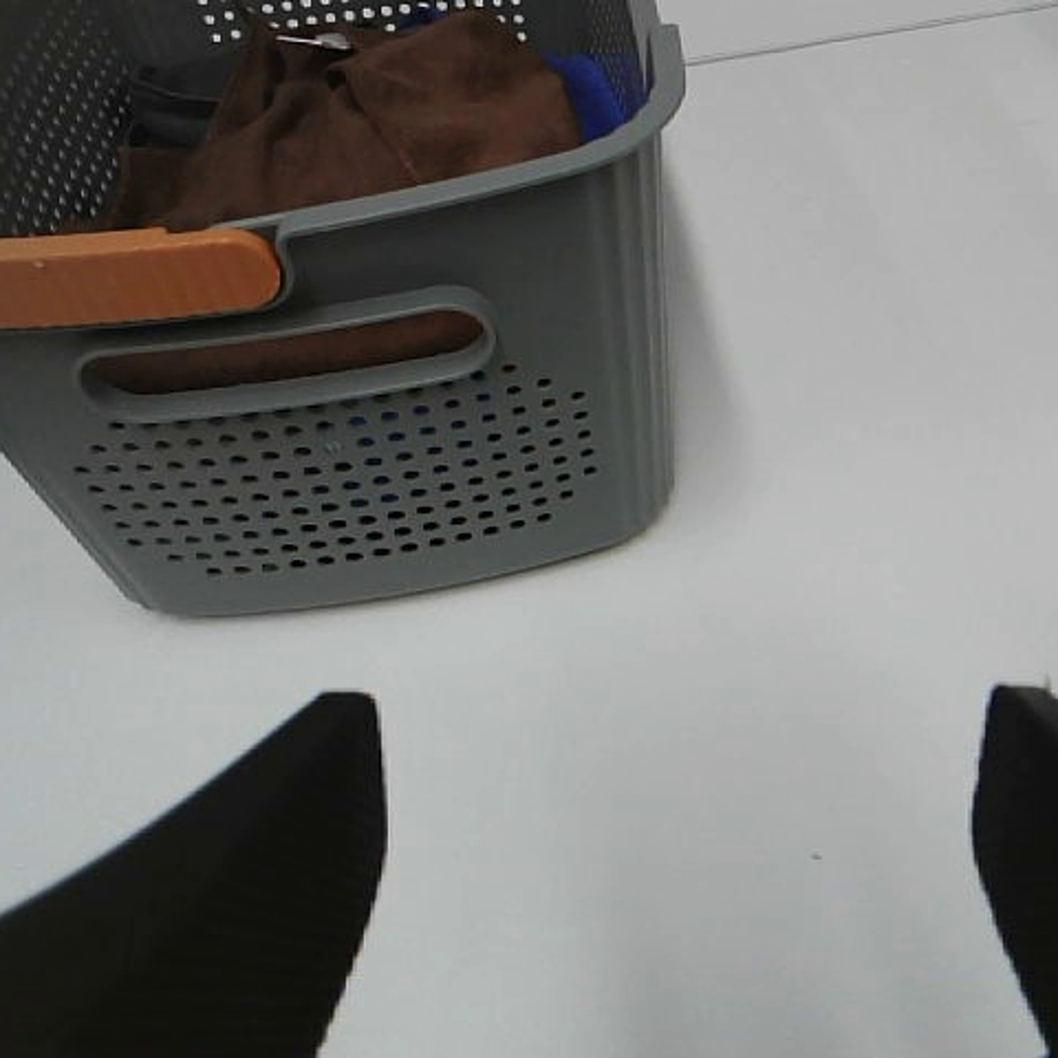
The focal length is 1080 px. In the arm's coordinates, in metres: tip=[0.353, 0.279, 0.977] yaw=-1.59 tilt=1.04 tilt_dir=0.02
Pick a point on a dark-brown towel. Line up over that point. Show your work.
Dark-brown towel: pixel (351, 124)
Where the gripper would land: below the picture
Error right in the picture ≈ -0.142 m
Error up in the picture ≈ 0.348 m
Picture right, in the arm's axes = (cos(yaw), sin(yaw)) = (cos(-1.59), sin(-1.59)) = (-0.019, -1.000)
Picture up, in the arm's axes = (-sin(yaw), cos(yaw)) = (1.000, -0.019)
Move = error right × picture right + error up × picture up = -0.142 × (-0.019, -1.000) + 0.348 × (1.000, -0.019) = (0.351, 0.135) m
Goal = tip + move = (0.353, 0.279) + (0.351, 0.135) = (0.704, 0.414) m
Distance to move = √(0.351² + 0.135²) = 0.376 m
Already lined up (within 0.02 m)? 0.376 ≥ 0.02, so no
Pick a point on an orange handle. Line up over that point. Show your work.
Orange handle: pixel (122, 276)
Where the gripper would land: below the picture
Error right in the picture ≈ -0.147 m
Error up in the picture ≈ 0.169 m
Picture right, in the arm's axes = (cos(yaw), sin(yaw)) = (cos(-1.59), sin(-1.59)) = (-0.019, -1.000)
Picture up, in the arm's axes = (-sin(yaw), cos(yaw)) = (1.000, -0.019)
Move = error right × picture right + error up × picture up = -0.147 × (-0.019, -1.000) + 0.169 × (1.000, -0.019) = (0.172, 0.144) m
Goal = tip + move = (0.353, 0.279) + (0.172, 0.144) = (0.525, 0.423) m
Distance to move = √(0.172² + 0.144²) = 0.224 m
Already lined up (within 0.02 m)? 0.224 ≥ 0.02, so no
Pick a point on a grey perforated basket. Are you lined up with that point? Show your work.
Grey perforated basket: pixel (397, 472)
Where the gripper would land: below the picture
Error right in the picture ≈ -0.105 m
Error up in the picture ≈ 0.186 m
Picture right, in the arm's axes = (cos(yaw), sin(yaw)) = (cos(-1.59), sin(-1.59)) = (-0.019, -1.000)
Picture up, in the arm's axes = (-sin(yaw), cos(yaw)) = (1.000, -0.019)
Move = error right × picture right + error up × picture up = -0.105 × (-0.019, -1.000) + 0.186 × (1.000, -0.019) = (0.188, 0.101) m
Goal = tip + move = (0.353, 0.279) + (0.188, 0.101) = (0.541, 0.380) m
Distance to move = √(0.188² + 0.101²) = 0.213 m
Lined up (within 0.02 m)? 0.213 ≥ 0.02, so no
